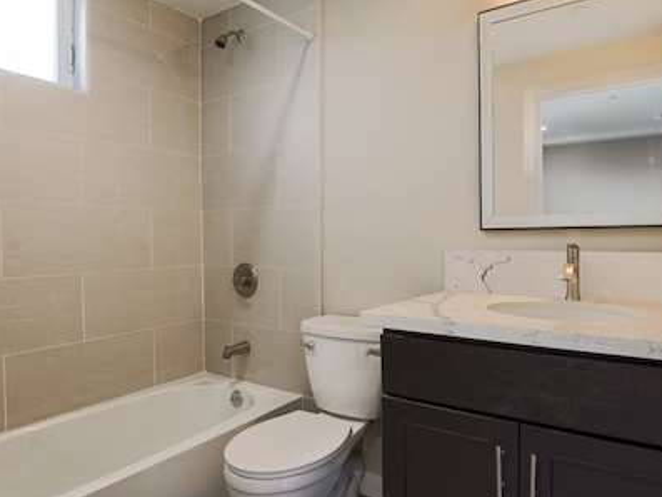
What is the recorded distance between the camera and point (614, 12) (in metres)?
1.44

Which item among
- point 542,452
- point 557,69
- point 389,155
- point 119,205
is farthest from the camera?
point 119,205

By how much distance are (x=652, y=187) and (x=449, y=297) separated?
0.76 meters

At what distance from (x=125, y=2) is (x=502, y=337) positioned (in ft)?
7.77

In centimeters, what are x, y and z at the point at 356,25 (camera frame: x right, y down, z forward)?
(12, -101, 212)

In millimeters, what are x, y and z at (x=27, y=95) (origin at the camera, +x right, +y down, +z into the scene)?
(-1225, -629, 2110)

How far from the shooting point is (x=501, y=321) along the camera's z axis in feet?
4.01

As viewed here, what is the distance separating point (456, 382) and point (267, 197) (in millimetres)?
1499

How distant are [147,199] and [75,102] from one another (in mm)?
525

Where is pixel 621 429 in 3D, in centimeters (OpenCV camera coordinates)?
(67, 42, 100)

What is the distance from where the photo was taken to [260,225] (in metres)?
2.48

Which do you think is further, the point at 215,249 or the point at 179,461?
the point at 215,249

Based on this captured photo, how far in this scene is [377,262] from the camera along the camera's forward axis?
6.78 feet

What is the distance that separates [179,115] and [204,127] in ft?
0.46

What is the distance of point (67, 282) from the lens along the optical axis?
2.23 m

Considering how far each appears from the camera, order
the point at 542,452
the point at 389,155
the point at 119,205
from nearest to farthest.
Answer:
the point at 542,452, the point at 389,155, the point at 119,205

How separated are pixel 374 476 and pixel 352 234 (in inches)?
43.1

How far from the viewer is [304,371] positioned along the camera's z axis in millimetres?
2320

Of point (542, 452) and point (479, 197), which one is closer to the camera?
point (542, 452)

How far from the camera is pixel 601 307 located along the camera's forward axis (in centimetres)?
136

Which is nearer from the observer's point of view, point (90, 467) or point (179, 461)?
point (179, 461)

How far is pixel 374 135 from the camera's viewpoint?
81.2 inches

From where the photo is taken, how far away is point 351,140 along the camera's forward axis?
2141mm
